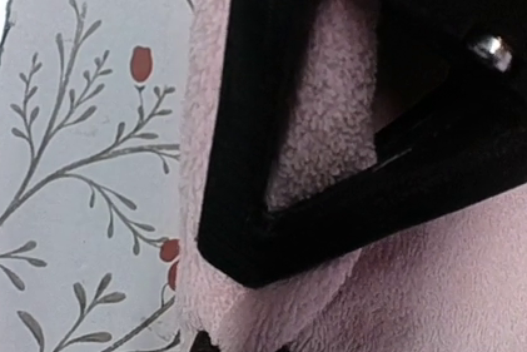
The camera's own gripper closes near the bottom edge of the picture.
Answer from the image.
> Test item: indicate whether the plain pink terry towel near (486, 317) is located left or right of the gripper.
right
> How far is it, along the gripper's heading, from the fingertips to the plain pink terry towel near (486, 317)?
1.1 cm
